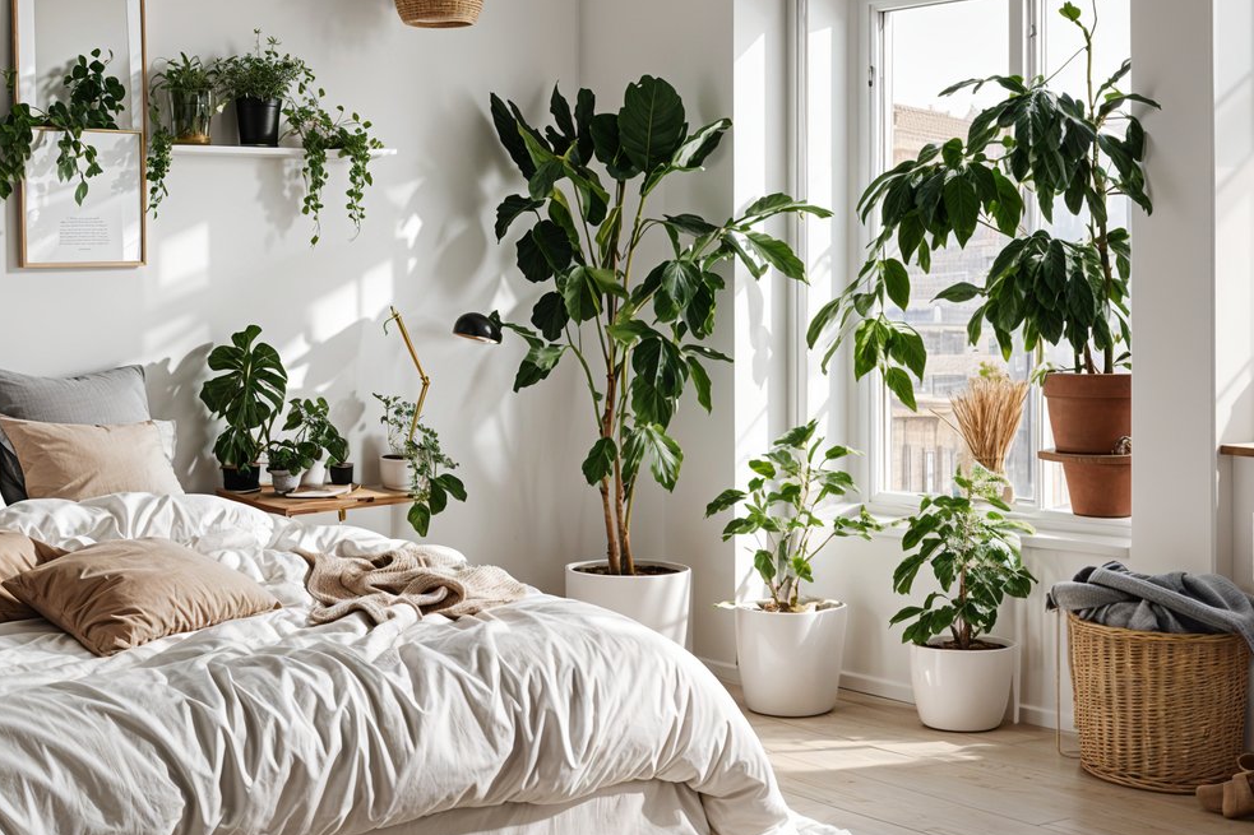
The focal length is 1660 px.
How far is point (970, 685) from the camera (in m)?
4.645
